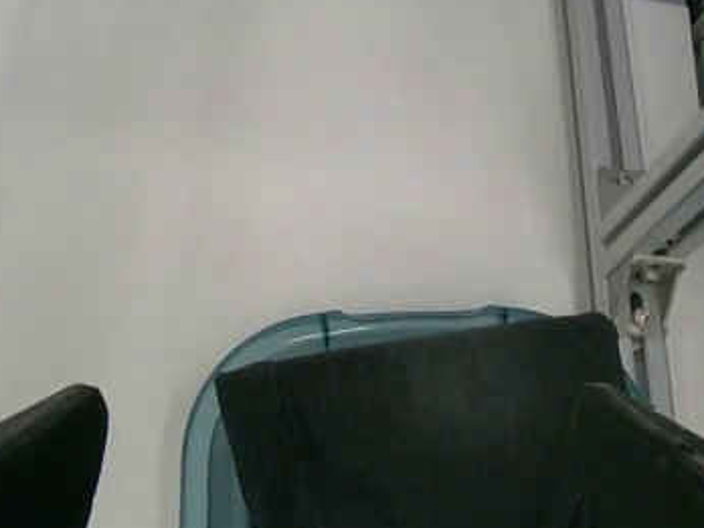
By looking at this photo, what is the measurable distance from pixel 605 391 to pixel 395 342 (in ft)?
0.831

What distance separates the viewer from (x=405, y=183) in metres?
0.564

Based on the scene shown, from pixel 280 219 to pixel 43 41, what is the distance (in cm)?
21.8

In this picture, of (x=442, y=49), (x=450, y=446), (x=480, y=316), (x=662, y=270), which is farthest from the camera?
(x=442, y=49)

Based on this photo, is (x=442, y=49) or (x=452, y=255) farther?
(x=442, y=49)

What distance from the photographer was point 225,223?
53.3cm

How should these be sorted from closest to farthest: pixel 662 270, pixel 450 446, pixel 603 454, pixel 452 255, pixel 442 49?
pixel 603 454 < pixel 450 446 < pixel 662 270 < pixel 452 255 < pixel 442 49

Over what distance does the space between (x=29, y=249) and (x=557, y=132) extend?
0.383m

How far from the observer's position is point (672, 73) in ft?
2.096

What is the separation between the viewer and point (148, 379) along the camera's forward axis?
0.484m

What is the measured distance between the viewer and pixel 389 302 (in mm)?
525

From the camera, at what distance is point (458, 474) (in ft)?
1.216

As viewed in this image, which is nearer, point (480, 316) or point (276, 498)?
point (276, 498)

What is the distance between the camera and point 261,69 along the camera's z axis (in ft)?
1.923

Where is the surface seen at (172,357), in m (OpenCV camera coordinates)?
(-0.111, 0.058, 0.492)

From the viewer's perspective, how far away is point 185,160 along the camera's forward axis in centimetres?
54.8

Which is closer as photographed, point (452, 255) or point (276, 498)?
point (276, 498)

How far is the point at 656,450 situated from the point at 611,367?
295mm

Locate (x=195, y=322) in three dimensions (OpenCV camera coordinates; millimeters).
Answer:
(-99, 37, 503)

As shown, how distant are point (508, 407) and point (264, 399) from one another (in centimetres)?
11.6

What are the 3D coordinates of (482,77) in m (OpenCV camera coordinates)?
(0.100, -0.142, 0.610)

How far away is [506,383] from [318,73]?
307 millimetres

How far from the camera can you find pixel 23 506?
0.362 feet
